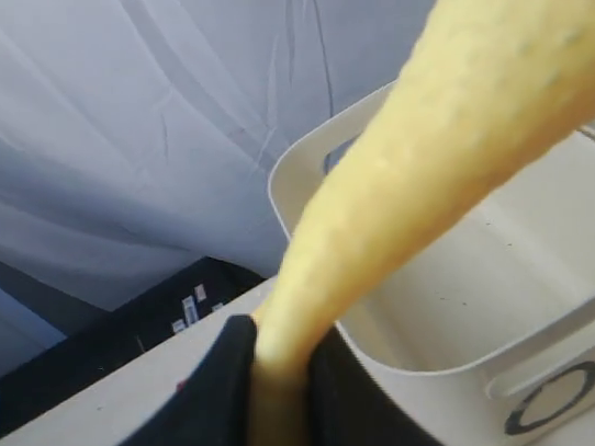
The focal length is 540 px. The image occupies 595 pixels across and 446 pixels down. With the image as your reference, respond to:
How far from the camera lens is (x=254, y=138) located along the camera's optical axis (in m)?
0.62

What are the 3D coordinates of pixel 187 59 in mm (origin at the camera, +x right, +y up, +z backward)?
(-111, 164, -537)

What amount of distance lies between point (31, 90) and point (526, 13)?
51.9cm

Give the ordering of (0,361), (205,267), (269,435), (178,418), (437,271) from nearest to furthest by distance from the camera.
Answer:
1. (178,418)
2. (269,435)
3. (437,271)
4. (205,267)
5. (0,361)

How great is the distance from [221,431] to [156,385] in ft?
1.60

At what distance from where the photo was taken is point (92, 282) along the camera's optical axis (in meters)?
0.85

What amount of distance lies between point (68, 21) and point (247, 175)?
10.36 inches

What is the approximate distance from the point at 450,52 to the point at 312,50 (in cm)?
47.1

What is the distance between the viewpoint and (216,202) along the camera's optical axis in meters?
0.68

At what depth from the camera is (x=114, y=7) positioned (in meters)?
0.48

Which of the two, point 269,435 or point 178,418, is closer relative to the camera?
point 178,418

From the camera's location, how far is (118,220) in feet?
2.33

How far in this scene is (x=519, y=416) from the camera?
1.066ft

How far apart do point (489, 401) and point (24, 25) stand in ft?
1.56

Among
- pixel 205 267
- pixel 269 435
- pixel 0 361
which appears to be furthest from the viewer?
pixel 0 361

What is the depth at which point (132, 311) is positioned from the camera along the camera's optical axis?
2.965 feet

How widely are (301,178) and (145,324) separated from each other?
529 millimetres

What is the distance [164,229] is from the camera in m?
0.73

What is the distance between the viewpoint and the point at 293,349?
99 millimetres

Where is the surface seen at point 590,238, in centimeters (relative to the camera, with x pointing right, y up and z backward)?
(18.6, -1.0, -35.5)

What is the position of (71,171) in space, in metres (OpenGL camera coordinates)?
(-0.257, 0.059, -0.607)

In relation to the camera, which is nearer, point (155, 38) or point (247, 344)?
point (247, 344)

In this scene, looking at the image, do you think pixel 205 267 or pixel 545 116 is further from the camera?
pixel 205 267
